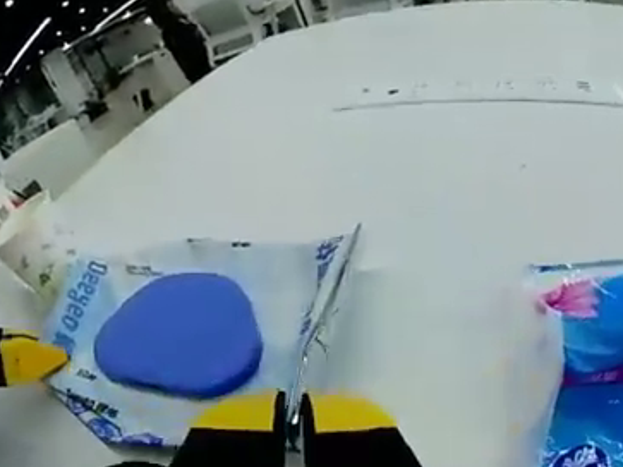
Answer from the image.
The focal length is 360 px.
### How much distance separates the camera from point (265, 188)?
Approx. 273 mm

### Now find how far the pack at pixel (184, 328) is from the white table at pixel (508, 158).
Approx. 217 mm

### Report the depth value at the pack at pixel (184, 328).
Approx. 168 mm

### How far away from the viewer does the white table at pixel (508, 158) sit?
Approx. 208 mm

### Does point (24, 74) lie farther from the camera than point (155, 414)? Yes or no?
Yes

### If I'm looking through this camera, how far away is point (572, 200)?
Approx. 165 mm

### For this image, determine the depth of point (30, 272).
Approx. 210 mm

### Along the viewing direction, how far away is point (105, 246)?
Approx. 293 mm

